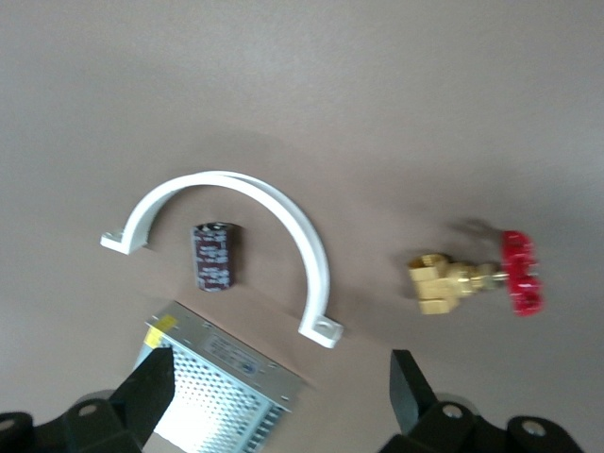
End to end, the dark capacitor spans about 5.0 cm.
The span of the dark capacitor from edge to edge is 3.4 cm.
Along the camera's viewing axis, the white clamp is 25.3 cm out.
The 3D distance between the white clamp near (282, 202) and the dark capacitor near (214, 256) comes to 6.4 cm.
Relative to the camera, the dark capacitor sits at a depth of 26.5 cm.
